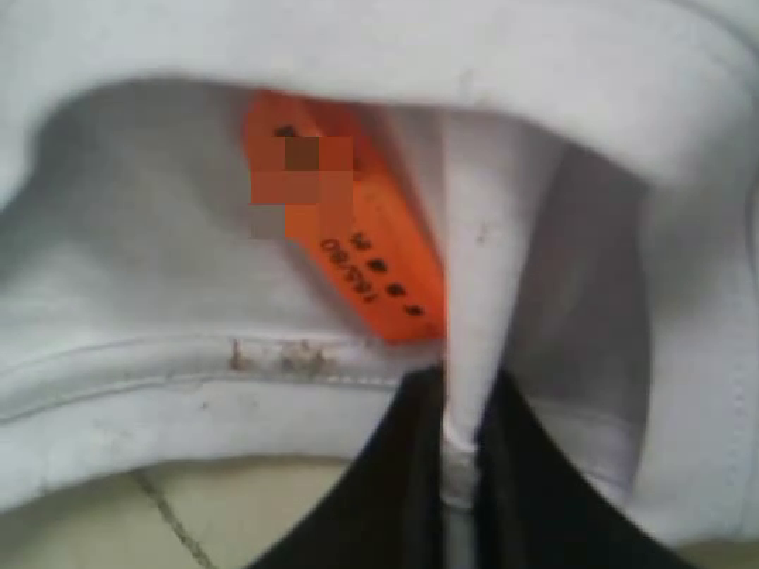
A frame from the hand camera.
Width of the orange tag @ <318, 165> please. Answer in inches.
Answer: ~0.7 inches
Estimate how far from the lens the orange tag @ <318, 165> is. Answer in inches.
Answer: ~4.1 inches
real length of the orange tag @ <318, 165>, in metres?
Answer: ~0.047 metres
